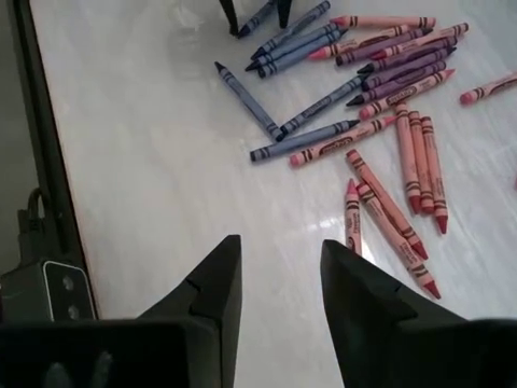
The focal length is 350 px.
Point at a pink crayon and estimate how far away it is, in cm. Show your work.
Position in the image: (413, 263)
Edge pixels: (359, 185), (437, 297)
Span in pixels = √((437 − 359)² + (297 − 185)²) = 136 px
Actual span ≈ 8.7 cm
Distance from the camera = focal length × actual span ÷ span in pixels = 350 × 8.7 ÷ 136 = 22.4 cm
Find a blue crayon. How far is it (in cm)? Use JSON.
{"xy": [248, 100], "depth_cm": 28.2}
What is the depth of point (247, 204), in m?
0.246
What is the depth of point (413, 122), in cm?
27.0
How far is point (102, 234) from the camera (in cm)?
23.4
